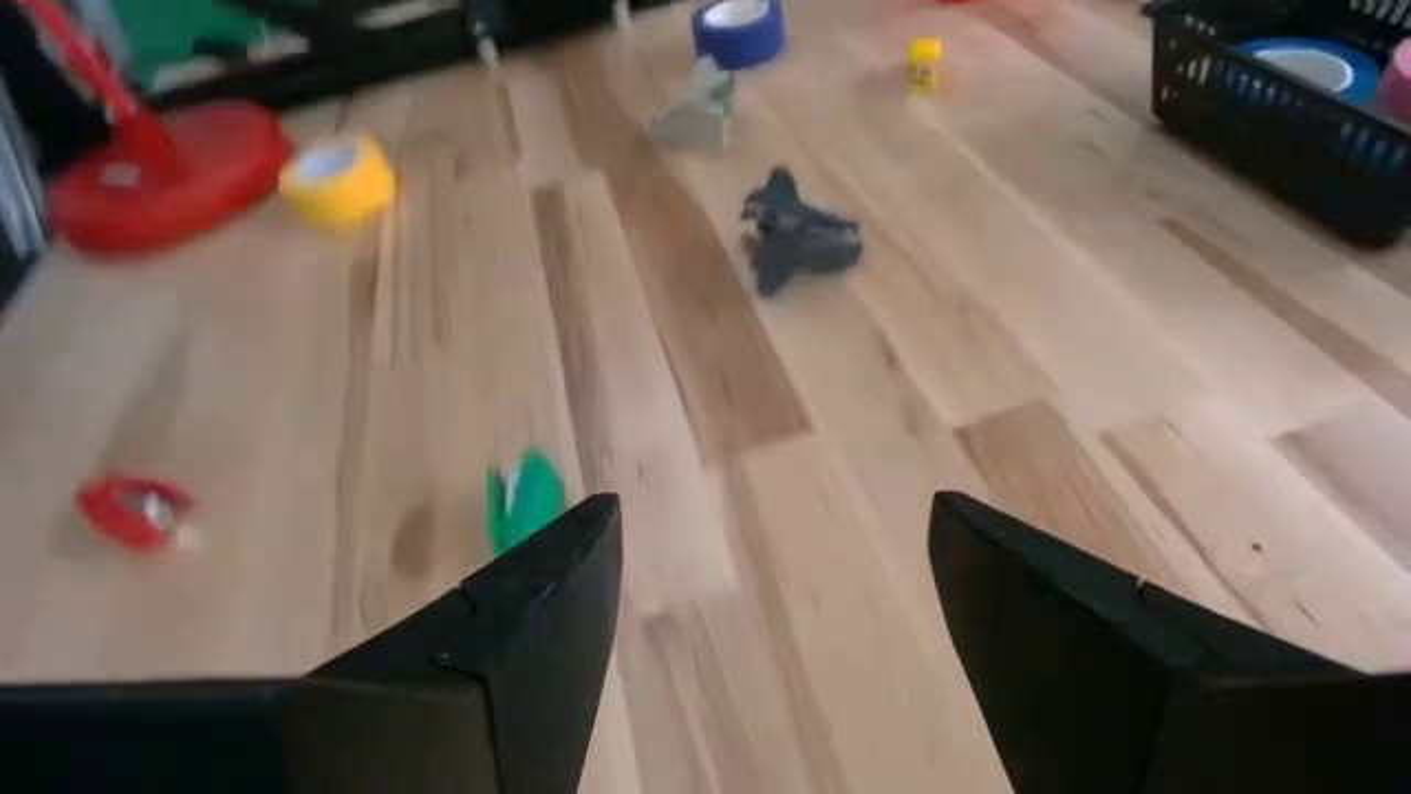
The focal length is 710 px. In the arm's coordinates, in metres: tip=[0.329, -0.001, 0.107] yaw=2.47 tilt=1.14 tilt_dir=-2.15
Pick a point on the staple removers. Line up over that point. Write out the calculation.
Staple removers: at (796, 228)
Going straight down, the gripper lands at: (846, 761)
Gap right in the picture: about 0.007 m (as if seen from straight overhead; perspective puts the point's pixel left of the landing spot)
Gap up in the picture: about 0.218 m
Picture right, in the arm's axes = (cos(yaw), sin(yaw)) = (cos(2.47), sin(2.47)) = (-0.783, 0.622)
Picture up, in the arm's axes = (-sin(yaw), cos(yaw)) = (-0.622, -0.783)
Move = gap right * picture right + gap up * picture up = 0.007 * (-0.783, 0.622) + 0.218 * (-0.622, -0.783) = (-0.141, -0.166) m
Goal = tip + move = (0.329, -0.001) + (-0.141, -0.166) = (0.188, -0.167) m
Length of the move = sqrt((-0.141)^2 + (-0.166)^2) = 0.218 m
Lined up before moving (within 0.02 m)? 0.218 >= 0.02, so no
